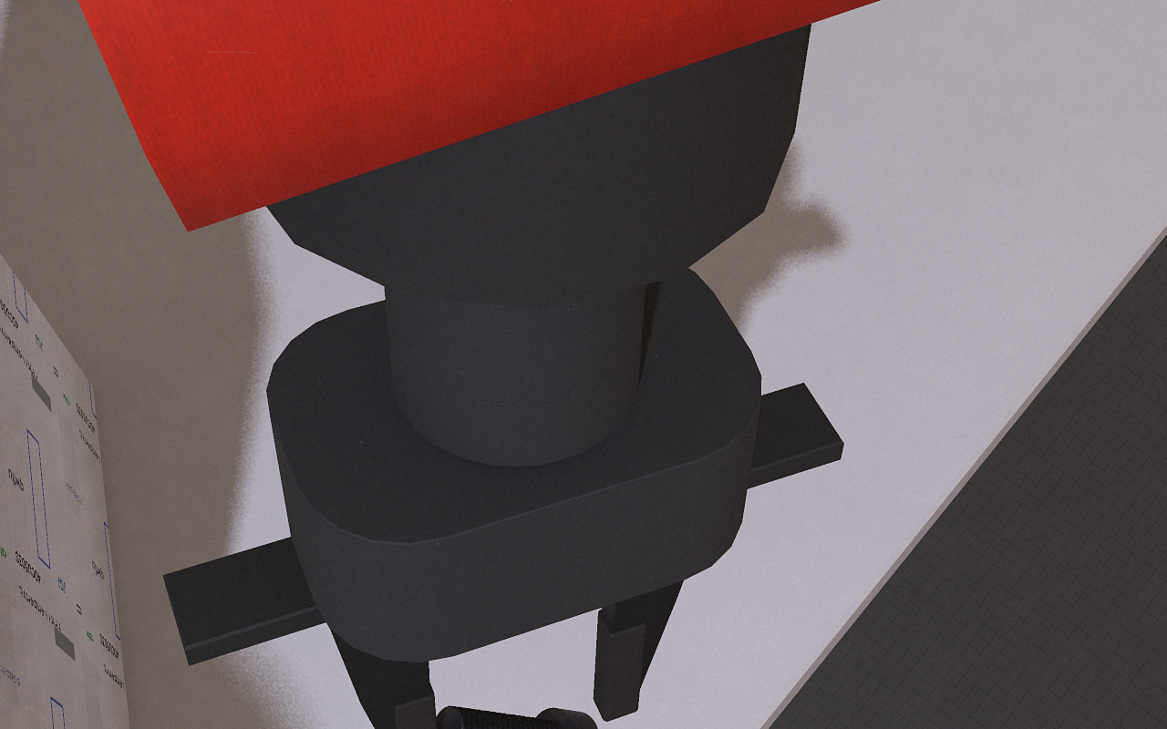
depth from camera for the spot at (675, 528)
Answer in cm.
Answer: 29.3 centimeters
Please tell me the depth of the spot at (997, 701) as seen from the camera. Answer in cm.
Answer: 138.5 centimeters
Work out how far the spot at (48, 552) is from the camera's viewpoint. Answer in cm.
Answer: 46.4 centimeters
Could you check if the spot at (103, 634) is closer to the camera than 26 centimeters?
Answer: nope
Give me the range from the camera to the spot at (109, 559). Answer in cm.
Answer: 53.6 centimeters
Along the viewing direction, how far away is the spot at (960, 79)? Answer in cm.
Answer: 61.1 centimeters
